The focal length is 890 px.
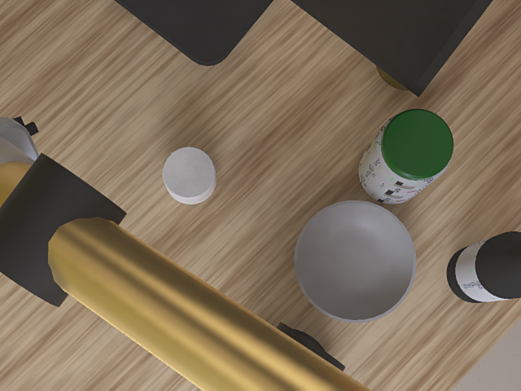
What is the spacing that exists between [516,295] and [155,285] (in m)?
0.380

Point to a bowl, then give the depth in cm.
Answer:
(355, 261), 93.4 cm

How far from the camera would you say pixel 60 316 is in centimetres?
92.2

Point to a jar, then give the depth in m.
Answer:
[406, 155], 0.803 m

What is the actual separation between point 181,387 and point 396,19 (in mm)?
431

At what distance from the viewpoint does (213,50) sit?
95.9cm

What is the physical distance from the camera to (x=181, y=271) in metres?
0.563

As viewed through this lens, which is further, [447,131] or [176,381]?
[176,381]

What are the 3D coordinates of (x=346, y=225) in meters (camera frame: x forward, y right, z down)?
(0.936, 0.090, 0.031)

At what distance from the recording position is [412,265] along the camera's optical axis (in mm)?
911

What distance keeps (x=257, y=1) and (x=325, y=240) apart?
0.882 feet

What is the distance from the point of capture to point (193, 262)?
36.76 inches

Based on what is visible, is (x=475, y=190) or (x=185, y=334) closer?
(x=185, y=334)

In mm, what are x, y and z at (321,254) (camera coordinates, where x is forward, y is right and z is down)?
(934, 64, 62)

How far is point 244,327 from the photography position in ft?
1.739

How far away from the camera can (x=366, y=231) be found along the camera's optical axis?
36.91 inches

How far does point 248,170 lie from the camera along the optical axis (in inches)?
37.39

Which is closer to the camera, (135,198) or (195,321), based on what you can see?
(195,321)

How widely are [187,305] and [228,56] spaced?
0.479 meters
